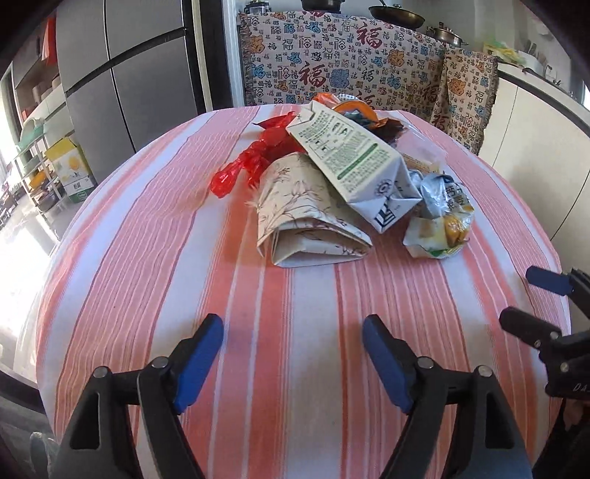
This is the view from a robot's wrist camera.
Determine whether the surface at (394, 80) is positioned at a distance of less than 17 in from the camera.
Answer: no
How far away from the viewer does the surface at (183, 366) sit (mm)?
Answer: about 70 mm
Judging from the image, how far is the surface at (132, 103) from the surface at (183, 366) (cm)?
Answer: about 125.4 cm
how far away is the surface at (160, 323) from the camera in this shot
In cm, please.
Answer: about 11.6 cm
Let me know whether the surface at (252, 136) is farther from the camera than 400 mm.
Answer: no
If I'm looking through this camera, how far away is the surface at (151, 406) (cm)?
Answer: about 4.8 cm
